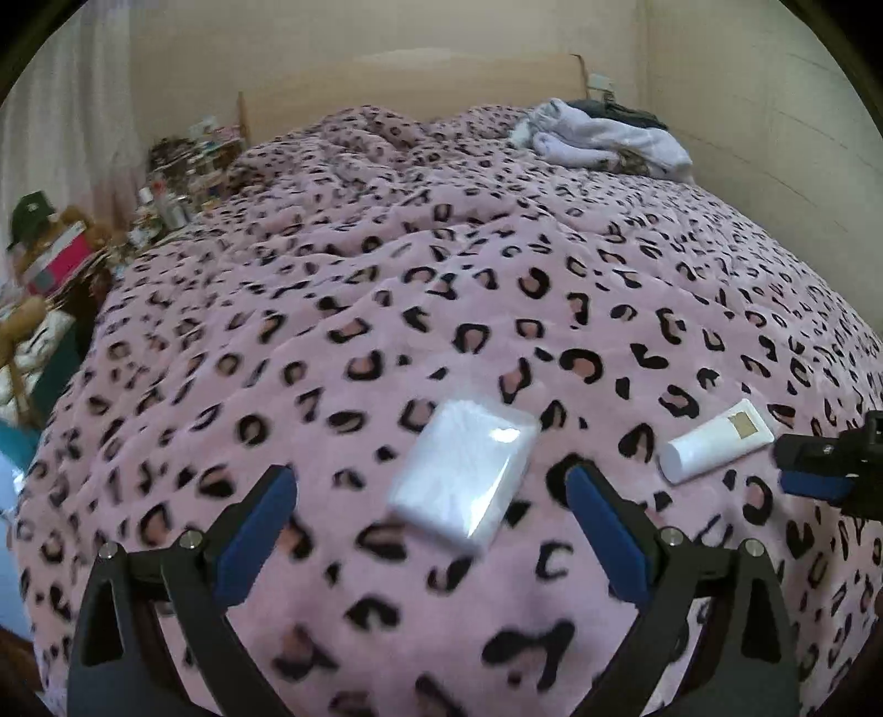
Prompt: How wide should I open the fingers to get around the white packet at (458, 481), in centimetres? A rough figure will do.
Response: 6 centimetres wide.

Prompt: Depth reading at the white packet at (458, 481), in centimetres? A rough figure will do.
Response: That's 17 centimetres.

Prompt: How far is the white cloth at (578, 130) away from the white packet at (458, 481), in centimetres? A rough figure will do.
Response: About 89 centimetres apart.

